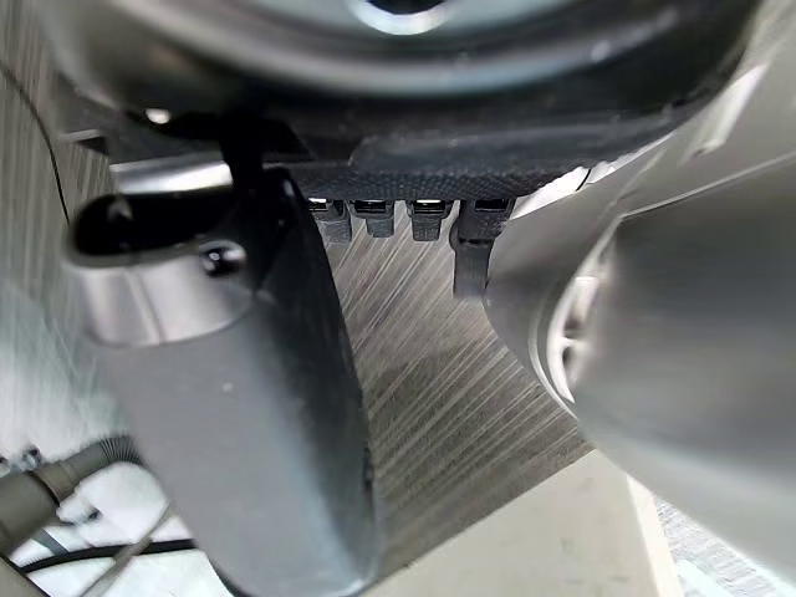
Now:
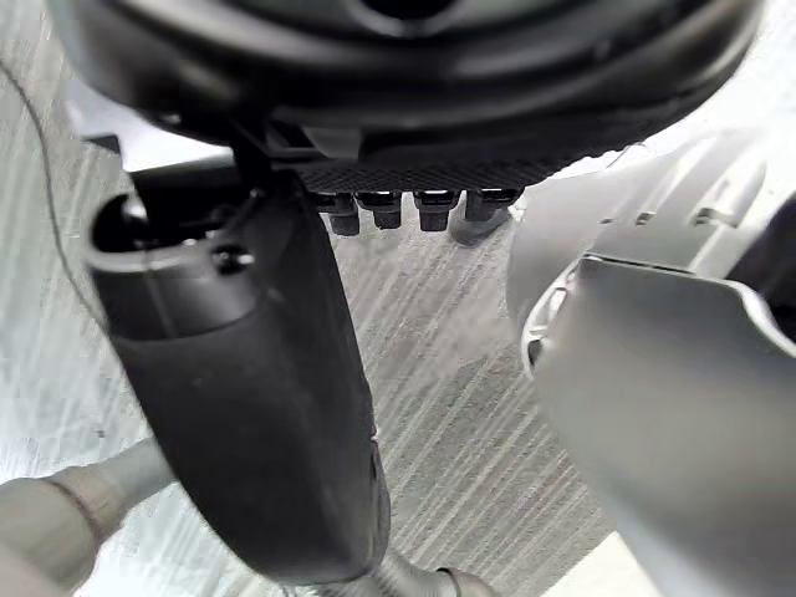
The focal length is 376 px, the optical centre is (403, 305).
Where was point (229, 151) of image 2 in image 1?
moved
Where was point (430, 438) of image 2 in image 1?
hidden
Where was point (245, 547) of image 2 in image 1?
on the gripper
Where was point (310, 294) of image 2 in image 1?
on the gripper
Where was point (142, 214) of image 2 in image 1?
on the gripper
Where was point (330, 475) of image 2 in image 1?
on the gripper
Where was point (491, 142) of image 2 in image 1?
on the gripper
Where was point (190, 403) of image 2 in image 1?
on the gripper
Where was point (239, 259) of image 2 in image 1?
on the gripper
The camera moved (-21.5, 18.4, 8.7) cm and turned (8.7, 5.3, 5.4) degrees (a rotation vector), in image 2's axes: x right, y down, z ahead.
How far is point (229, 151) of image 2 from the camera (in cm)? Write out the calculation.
Same point in image 1: it moved, so can't triangulate
Estimated depth ≈ 4.9 cm
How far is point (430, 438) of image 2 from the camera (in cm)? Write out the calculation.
Same point in image 1: hidden, so can't triangulate
Estimated depth ≈ 77.0 cm
